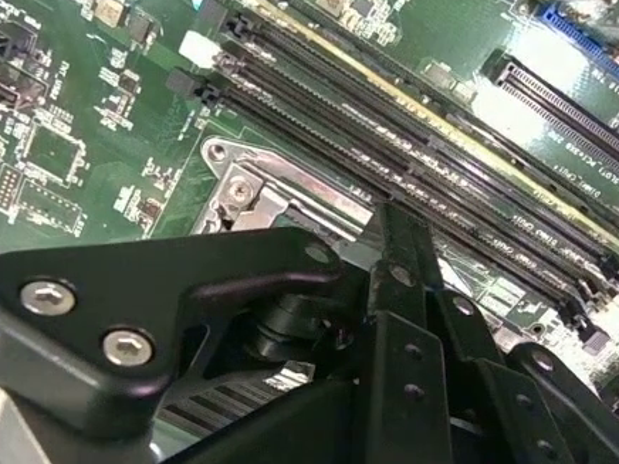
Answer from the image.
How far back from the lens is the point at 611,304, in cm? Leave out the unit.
17.1

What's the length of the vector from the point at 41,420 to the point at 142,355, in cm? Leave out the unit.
1.4

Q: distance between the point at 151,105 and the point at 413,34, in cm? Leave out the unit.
8.3

